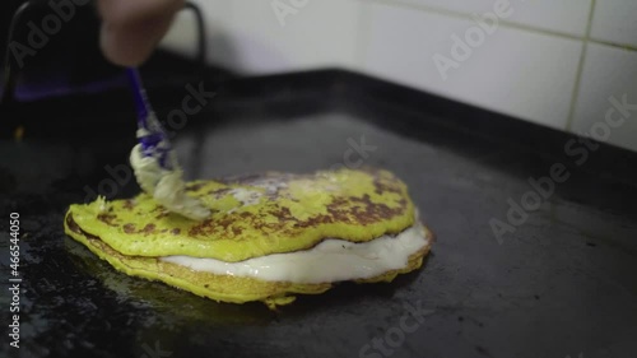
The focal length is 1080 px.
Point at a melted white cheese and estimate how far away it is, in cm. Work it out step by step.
Position in the image: (320, 260)
Opposite edges: (159, 257), (427, 240)
Apparent size = √((427 − 159)² + (257 − 240)²) = 269 px
Actual size ≈ 13.8 cm
Depth = focal length × actual size / apparent size = 1080 × 13.8 / 269 = 55.4 cm
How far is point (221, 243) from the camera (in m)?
0.548
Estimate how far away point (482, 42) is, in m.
0.756
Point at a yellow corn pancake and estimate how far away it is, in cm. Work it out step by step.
Position in the image: (263, 233)
Opposite edges: (74, 238), (426, 228)
Apparent size = √((426 − 74)² + (238 − 228)²) = 352 px
Actual size ≈ 18.5 cm
Depth = focal length × actual size / apparent size = 1080 × 18.5 / 352 = 56.8 cm
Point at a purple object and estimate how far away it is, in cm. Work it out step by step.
Position in the image: (149, 124)
Opposite edges: (130, 68), (164, 168)
Apparent size = √((164 − 130)² + (168 − 68)²) = 106 px
Actual size ≈ 5.6 cm
Depth = focal length × actual size / apparent size = 1080 × 5.6 / 106 = 57.1 cm
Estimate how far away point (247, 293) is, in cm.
53.4
